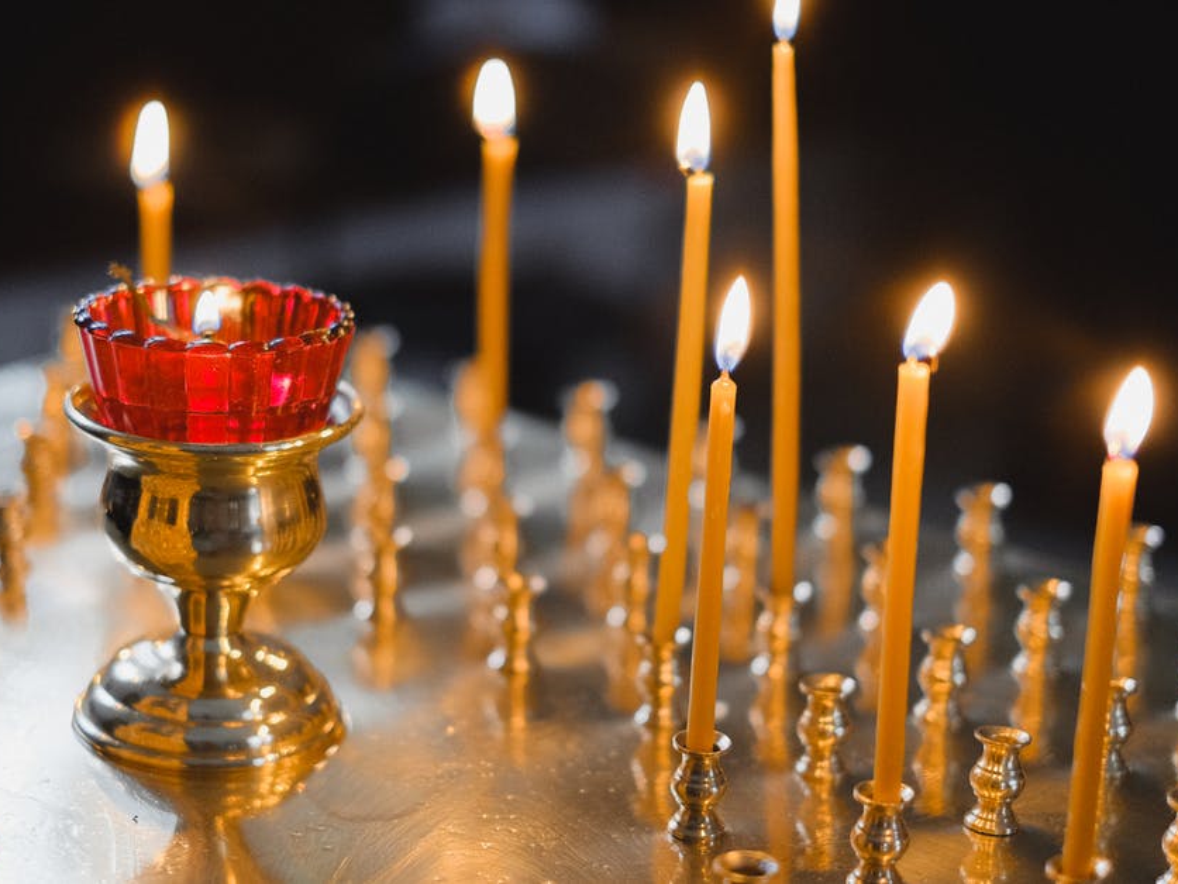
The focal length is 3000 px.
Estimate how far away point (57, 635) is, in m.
0.83
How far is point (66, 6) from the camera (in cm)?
114.1
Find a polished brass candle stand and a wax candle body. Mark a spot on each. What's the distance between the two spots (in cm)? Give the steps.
Polished brass candle stand: at (212, 588), depth ≈ 76.1 cm
Wax candle body: at (785, 320), depth ≈ 86.6 cm
Gap in the image plane ≈ 16.9 cm
Depth gap = 86.6 - 76.1 = 10.5 cm
Total distance = sqrt(gap in the image plane^2 + depth gap^2) = sqrt(16.9^2 + 10.5^2) = 19.9 cm
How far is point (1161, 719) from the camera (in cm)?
81.1
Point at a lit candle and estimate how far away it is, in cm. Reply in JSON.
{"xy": [688, 367], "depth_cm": 82.9}
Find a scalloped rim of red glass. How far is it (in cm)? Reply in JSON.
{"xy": [206, 284], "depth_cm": 79.5}
